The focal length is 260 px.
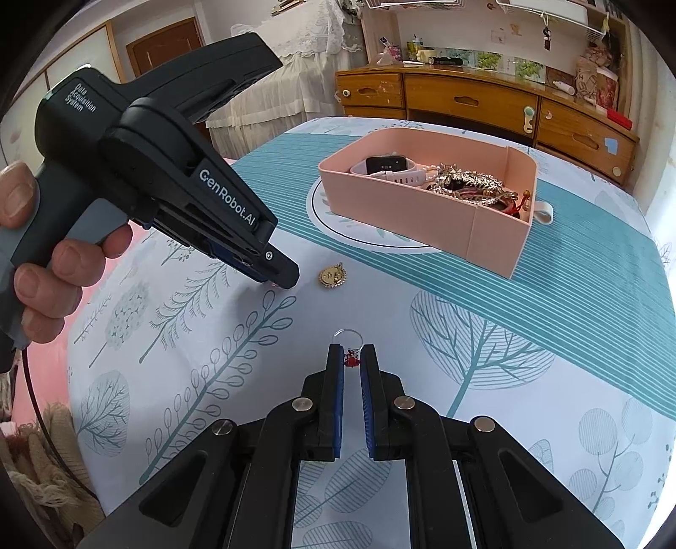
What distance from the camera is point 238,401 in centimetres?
13.7

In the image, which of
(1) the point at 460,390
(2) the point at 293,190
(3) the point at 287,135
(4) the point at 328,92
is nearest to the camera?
(1) the point at 460,390

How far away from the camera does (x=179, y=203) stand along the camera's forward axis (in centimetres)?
8.3

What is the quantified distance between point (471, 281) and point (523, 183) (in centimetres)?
12.9

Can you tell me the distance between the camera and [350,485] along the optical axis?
101 millimetres

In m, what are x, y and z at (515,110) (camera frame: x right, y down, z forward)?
(0.516, -0.557, 0.535)

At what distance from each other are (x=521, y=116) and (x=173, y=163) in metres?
0.91

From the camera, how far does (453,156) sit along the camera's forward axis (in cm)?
23.7

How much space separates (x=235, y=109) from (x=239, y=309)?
1801mm

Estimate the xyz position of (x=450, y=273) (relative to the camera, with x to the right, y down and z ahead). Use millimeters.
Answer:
(70, -11, 170)

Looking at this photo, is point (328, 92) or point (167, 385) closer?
point (167, 385)

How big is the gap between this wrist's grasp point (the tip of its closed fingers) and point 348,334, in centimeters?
2.8

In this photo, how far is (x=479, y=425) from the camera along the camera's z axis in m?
0.06

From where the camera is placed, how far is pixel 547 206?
15.5 cm

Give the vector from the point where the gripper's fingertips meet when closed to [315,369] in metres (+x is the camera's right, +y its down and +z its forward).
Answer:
(-0.021, 0.010, 0.015)

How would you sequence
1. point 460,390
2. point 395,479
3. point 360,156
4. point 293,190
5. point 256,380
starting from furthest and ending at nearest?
point 293,190 > point 360,156 > point 256,380 > point 460,390 > point 395,479

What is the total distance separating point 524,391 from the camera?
0.11 metres

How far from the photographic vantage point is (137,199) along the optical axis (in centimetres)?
8.4

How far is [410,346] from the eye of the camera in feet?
0.47

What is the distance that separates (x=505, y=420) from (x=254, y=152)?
52.2cm

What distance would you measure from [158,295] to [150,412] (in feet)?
0.41

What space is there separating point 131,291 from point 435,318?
327 mm

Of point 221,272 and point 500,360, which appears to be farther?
point 221,272

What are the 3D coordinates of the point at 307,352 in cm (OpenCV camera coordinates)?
(-2.5, 3.8, 15.2)

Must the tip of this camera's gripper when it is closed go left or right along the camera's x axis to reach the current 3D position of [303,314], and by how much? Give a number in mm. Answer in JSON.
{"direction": "left", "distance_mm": 32}

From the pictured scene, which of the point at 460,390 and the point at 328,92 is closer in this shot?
the point at 460,390

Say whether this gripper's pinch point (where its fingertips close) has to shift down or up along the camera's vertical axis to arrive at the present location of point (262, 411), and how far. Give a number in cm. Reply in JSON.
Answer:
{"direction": "down", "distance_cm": 3.4}
